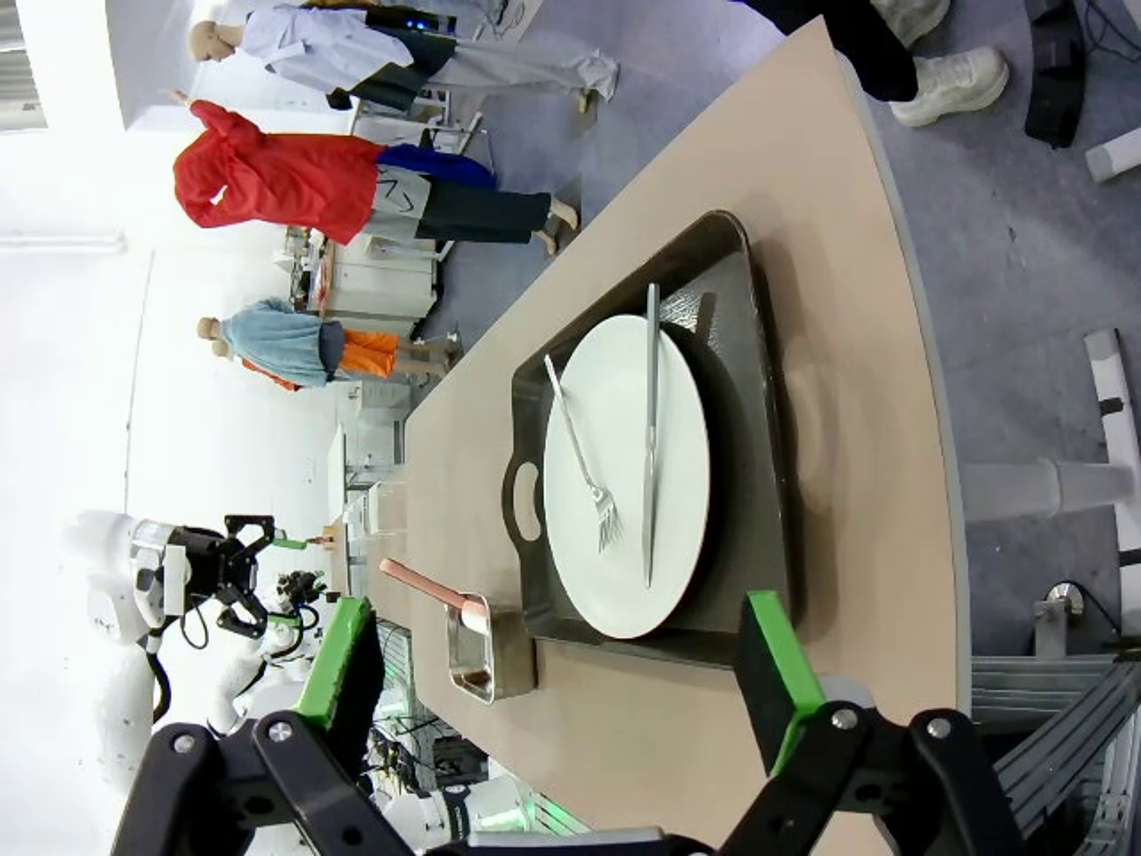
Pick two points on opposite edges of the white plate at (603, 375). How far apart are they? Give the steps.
Actual size ≈ 25.5 cm
Edge pixels: (625, 316), (625, 637)
Size in pixels = 637 − 316 = 321 px
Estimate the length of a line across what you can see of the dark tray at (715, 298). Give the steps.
Actual size ≈ 29.0 cm
Edge pixels: (623, 281), (661, 659)
Size in pixels = √((661 − 623)² + (659 − 281)²) = 380 px
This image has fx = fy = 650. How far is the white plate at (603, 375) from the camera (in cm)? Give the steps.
Distance = focal length × actual size ÷ size in pixels = 650 × 25.5 ÷ 321 = 51.6 cm
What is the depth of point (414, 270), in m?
3.924
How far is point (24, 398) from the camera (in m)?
3.630
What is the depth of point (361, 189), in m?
2.073
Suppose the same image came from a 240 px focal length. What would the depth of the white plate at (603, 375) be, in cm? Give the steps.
Distance = focal length × actual size ÷ size in pixels = 240 × 25.5 ÷ 321 = 19.1 cm
